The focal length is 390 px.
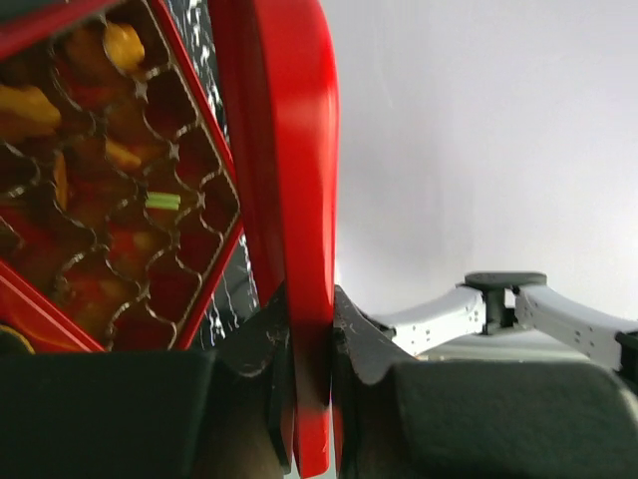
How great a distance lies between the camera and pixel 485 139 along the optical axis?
649 millimetres

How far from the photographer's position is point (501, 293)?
0.603 m

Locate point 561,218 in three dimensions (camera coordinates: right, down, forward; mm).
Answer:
(426, -44, 680)

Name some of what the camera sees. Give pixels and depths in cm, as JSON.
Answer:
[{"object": "red lid", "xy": [284, 150], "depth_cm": 7.0}, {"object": "red gridded tin", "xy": [120, 200], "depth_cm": 22.8}]

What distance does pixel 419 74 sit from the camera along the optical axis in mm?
627

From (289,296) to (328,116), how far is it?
0.133 feet

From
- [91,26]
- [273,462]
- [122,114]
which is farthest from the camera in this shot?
[122,114]

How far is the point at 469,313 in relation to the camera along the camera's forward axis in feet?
1.885

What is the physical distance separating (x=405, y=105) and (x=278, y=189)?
25.14 inches

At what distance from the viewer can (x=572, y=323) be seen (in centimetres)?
49.9

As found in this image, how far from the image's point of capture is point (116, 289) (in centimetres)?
22.8

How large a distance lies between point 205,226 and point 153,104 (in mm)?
95

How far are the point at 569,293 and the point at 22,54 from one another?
0.858 meters

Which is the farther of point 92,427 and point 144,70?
point 144,70

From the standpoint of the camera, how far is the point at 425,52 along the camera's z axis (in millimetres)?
610

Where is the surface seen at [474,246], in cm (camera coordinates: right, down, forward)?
(29.4, 0.7, 74.3)

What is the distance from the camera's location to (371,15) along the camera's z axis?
60.4 cm

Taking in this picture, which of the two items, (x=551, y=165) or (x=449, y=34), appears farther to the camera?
(x=551, y=165)
